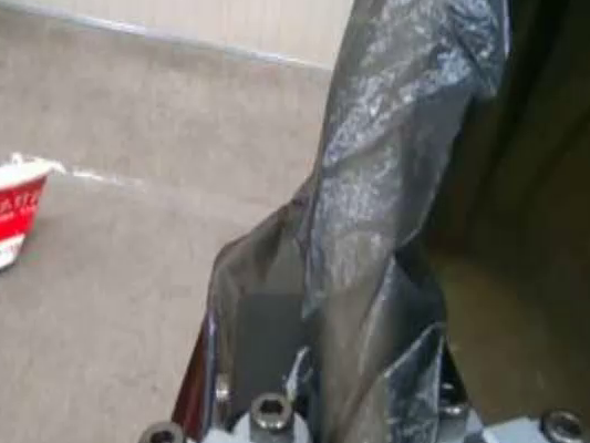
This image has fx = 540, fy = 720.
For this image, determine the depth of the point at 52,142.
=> Estimated at 824 mm.
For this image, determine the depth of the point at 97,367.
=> Estimated at 575 mm.
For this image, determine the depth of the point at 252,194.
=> Estimated at 875 mm.
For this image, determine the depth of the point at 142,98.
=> Estimated at 980 mm.
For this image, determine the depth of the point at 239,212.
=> Estimated at 833 mm.
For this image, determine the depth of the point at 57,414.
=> Estimated at 522 mm.
